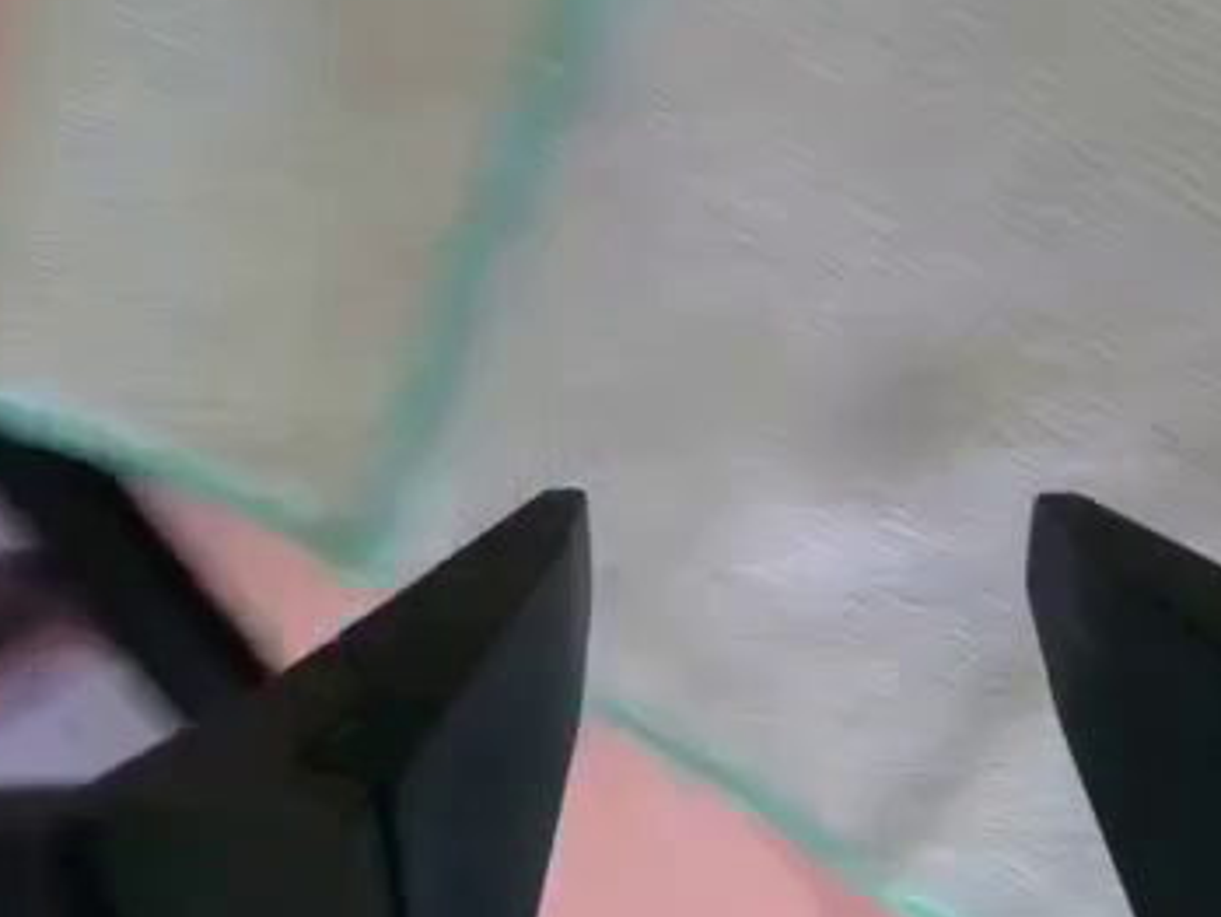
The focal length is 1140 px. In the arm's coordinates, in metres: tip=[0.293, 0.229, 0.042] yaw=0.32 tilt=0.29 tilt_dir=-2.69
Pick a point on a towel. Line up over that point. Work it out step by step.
Towel: pixel (1194, 145)
Where the gripper would land: (914, 339)
Offset right in the picture ≈ 0.033 m
Offset up in the picture ≈ 0.029 m
Picture right, in the arm's axes = (cos(yaw), sin(yaw)) = (cos(0.32), sin(0.32)) = (0.949, 0.315)
Picture up, in the arm's axes = (-sin(yaw), cos(yaw)) = (-0.315, 0.949)
Move = offset right × picture right + offset up × picture up = 0.033 × (0.949, 0.315) + 0.029 × (-0.315, 0.949) = (0.022, 0.038) m
New position = tip + move = (0.293, 0.229) + (0.022, 0.038) = (0.315, 0.267) m
Length of the move = √(0.022² + 0.038²) = 0.044 m
Lined up to begin with (within 0.02 m)? 0.044 ≥ 0.02, so no
